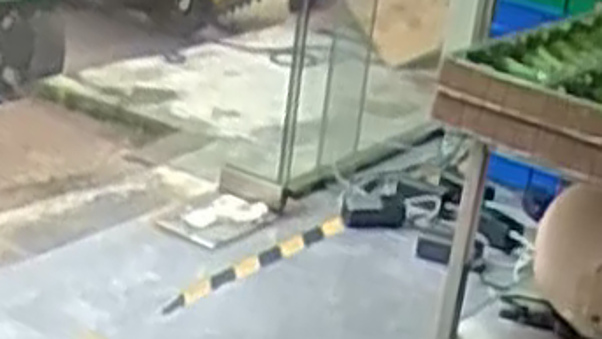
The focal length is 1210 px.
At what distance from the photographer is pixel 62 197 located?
2571mm

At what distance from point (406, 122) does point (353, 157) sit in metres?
0.15

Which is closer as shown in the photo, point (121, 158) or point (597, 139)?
point (597, 139)

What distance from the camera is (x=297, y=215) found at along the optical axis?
244.5 centimetres

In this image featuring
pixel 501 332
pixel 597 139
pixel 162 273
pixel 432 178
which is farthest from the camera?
pixel 432 178

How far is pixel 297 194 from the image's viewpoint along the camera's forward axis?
250.4 centimetres

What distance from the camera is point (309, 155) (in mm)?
2772

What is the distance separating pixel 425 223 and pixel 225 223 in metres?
0.40

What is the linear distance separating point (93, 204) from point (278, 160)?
1.600 feet

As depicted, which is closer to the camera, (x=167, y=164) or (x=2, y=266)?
(x=2, y=266)

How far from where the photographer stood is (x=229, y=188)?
245.6cm

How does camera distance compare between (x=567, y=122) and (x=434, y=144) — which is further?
(x=434, y=144)

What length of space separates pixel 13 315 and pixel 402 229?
0.80 metres

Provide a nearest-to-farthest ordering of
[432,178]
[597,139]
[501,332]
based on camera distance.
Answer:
[597,139]
[501,332]
[432,178]

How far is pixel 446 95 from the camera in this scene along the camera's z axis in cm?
154.7

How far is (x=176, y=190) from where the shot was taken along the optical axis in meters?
2.58

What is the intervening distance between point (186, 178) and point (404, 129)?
547 mm

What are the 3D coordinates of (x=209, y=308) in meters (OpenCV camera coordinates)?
(-0.159, 0.243, 2.149)

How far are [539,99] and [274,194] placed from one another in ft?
3.27

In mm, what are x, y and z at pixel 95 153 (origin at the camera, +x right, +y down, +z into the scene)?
(-455, -35, 2757)

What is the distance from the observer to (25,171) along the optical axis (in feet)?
9.11

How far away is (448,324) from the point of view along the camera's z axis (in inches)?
70.54

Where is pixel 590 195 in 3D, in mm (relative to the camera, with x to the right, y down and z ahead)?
(397, 36, 1639)
